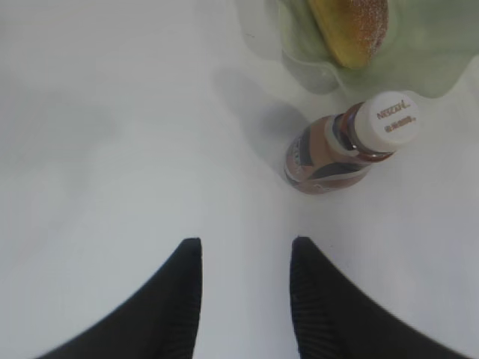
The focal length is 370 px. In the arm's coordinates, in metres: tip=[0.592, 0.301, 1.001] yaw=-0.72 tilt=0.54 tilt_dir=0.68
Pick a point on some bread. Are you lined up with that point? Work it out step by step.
Bread: pixel (353, 25)
Spot straight below the gripper: (217, 239)
Gap right in the image ≈ 0.113 m
Gap up in the image ≈ 0.187 m
Image right, in the arm's axes = (cos(yaw), sin(yaw)) = (cos(-0.72), sin(-0.72)) = (0.752, -0.659)
Image up, in the arm's axes = (-sin(yaw), cos(yaw)) = (0.659, 0.752)
Move = gap right × image right + gap up × image up = 0.113 × (0.752, -0.659) + 0.187 × (0.659, 0.752) = (0.208, 0.066) m
New position = tip + move = (0.592, 0.301) + (0.208, 0.066) = (0.800, 0.367) m
Length of the move = √(0.208² + 0.066²) = 0.218 m
Lined up (within 0.02 m)? 0.218 ≥ 0.02, so no
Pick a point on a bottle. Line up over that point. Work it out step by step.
Bottle: pixel (331, 156)
Spot straight below the gripper: (217, 239)
Gap right in the image ≈ 0.073 m
Gap up in the image ≈ 0.060 m
Image right, in the arm's axes = (cos(yaw), sin(yaw)) = (cos(-0.72), sin(-0.72)) = (0.752, -0.659)
Image up, in the arm's axes = (-sin(yaw), cos(yaw)) = (0.659, 0.752)
Move = gap right × image right + gap up × image up = 0.073 × (0.752, -0.659) + 0.060 × (0.659, 0.752) = (0.094, -0.003) m
New position = tip + move = (0.592, 0.301) + (0.094, -0.003) = (0.686, 0.298) m
Length of the move = √(0.094² + (-0.003)²) = 0.094 m
Lined up before moving (within 0.02 m)? 0.094 ≥ 0.02, so no
